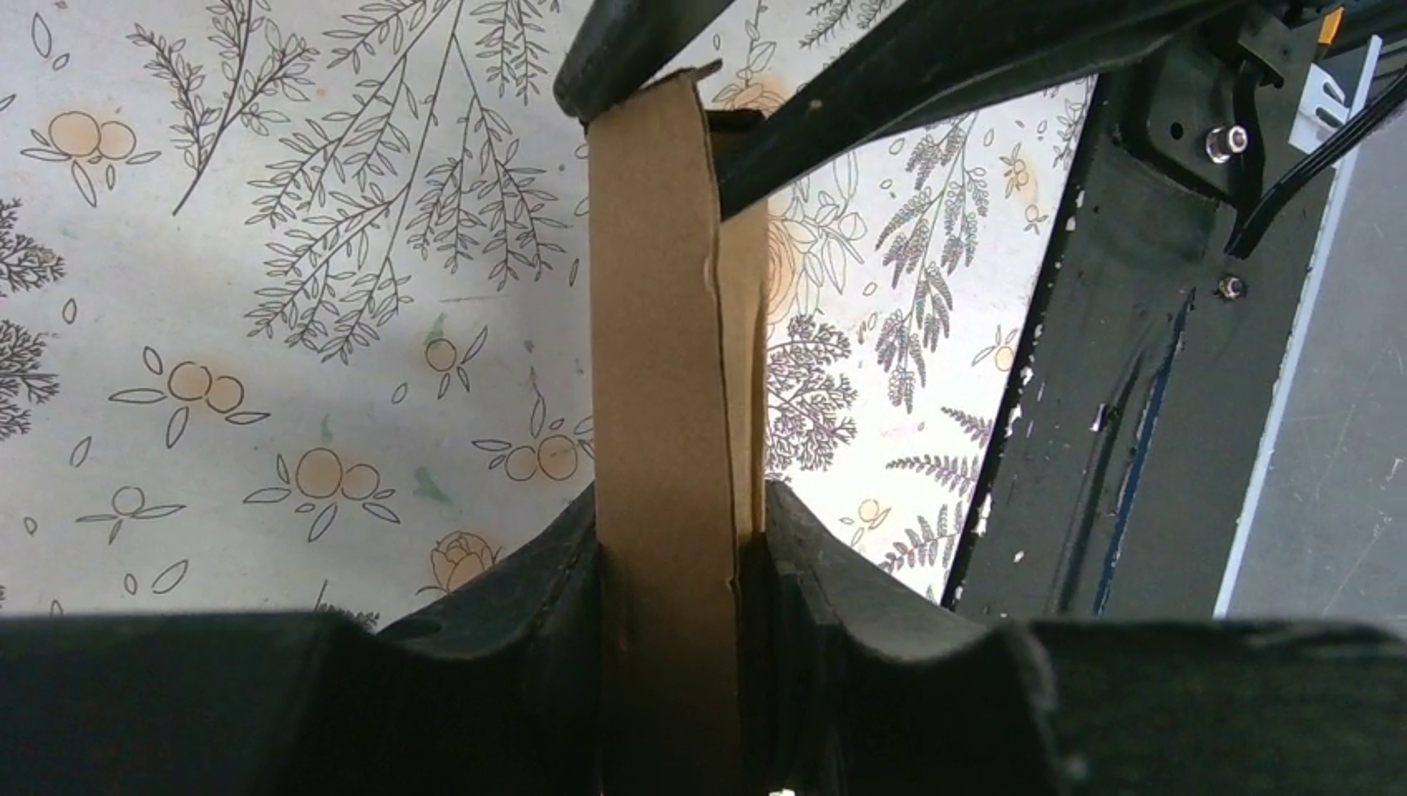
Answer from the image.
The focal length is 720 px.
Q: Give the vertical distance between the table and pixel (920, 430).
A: Its height is 0.000m.
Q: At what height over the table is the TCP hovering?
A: The drop is 0.062m.
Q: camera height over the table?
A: The camera is at 0.204m.
